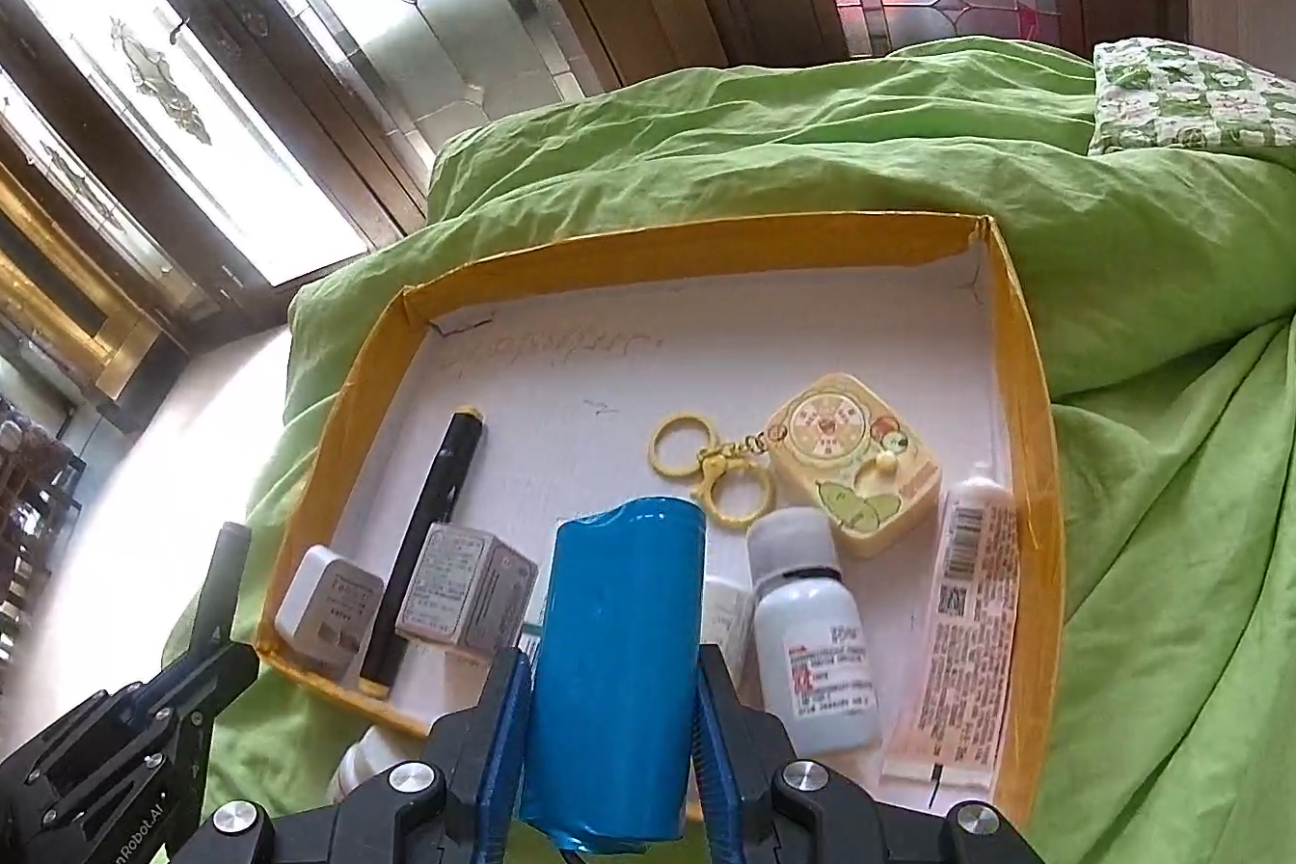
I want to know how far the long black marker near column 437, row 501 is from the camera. It's 26.7 cm away.
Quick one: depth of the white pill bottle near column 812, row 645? About 15.5 cm from the camera.
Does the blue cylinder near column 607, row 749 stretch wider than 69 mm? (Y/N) N
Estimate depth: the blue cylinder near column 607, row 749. Approximately 9.6 cm.
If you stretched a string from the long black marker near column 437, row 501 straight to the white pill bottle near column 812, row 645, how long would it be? The distance is about 18.0 cm.
